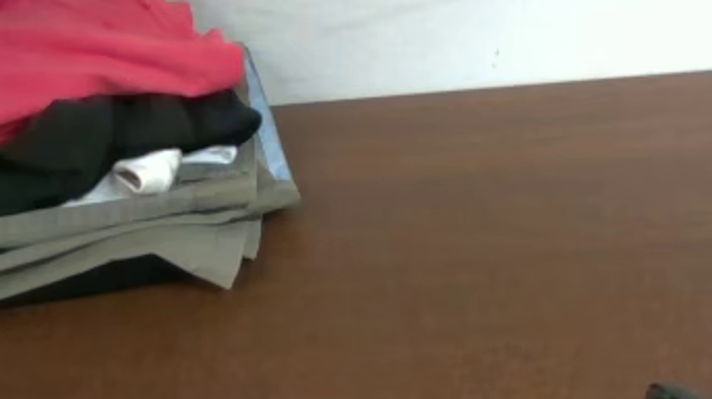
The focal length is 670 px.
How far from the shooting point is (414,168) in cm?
50.8

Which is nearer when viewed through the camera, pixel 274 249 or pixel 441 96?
pixel 274 249

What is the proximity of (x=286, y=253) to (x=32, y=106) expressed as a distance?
17.8cm

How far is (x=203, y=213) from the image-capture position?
40.5 centimetres

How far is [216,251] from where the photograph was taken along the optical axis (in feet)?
1.293

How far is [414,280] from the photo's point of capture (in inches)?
15.50

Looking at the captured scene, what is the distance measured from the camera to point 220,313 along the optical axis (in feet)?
1.236

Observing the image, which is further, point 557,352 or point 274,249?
point 274,249

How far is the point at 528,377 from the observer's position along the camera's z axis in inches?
12.84

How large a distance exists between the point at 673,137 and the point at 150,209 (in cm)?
39.1

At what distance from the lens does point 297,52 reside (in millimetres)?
605

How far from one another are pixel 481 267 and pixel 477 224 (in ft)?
0.156

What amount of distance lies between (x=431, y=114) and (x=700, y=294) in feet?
0.906

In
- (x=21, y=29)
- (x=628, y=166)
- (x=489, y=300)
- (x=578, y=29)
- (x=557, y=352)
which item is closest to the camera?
(x=557, y=352)

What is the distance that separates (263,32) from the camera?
1.947ft

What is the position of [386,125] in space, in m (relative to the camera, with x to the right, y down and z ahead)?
(0.024, -0.064, 0.576)

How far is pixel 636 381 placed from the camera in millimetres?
321

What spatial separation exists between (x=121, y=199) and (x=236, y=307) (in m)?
0.094

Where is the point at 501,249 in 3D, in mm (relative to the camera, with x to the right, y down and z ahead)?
(88, 30, 415)

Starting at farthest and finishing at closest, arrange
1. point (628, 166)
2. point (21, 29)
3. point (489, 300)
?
point (628, 166), point (21, 29), point (489, 300)

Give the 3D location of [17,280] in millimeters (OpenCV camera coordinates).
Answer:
(-195, 46, 376)

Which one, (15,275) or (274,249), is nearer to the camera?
(15,275)
